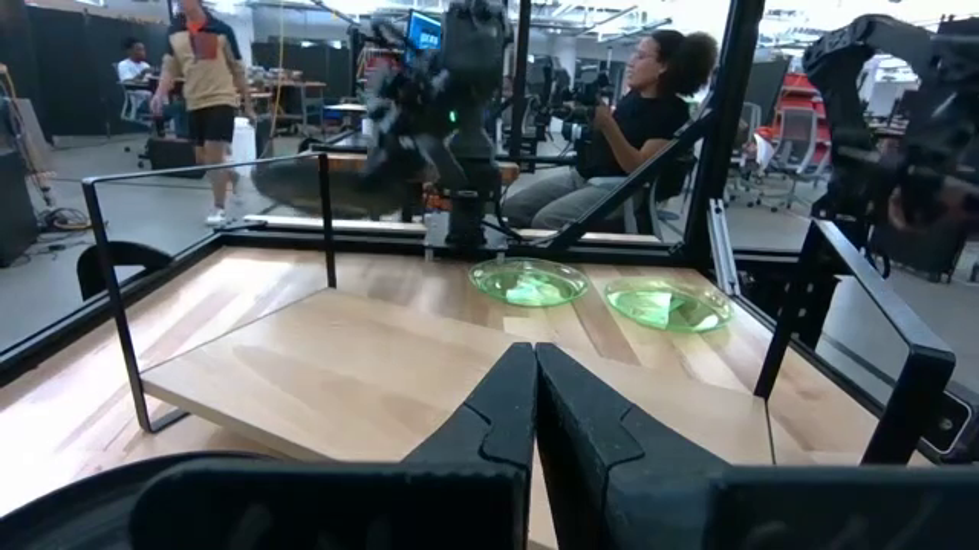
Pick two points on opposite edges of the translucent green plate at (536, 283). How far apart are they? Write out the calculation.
True size ≈ 16.8 cm
Opposite edges: (471, 282), (588, 282)
Size in the image = 588 - 471 = 117 px
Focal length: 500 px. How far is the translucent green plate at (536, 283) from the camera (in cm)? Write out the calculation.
Distance = focal length · true size / size in the image = 500 · 16.8 / 117 = 71.8 cm
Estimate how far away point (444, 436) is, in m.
0.064
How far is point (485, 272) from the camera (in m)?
0.721
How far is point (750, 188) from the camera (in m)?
4.172
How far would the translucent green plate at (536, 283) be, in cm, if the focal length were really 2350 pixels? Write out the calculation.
Distance = focal length · true size / size in the image = 2350 · 16.8 / 117 = 337.4 cm
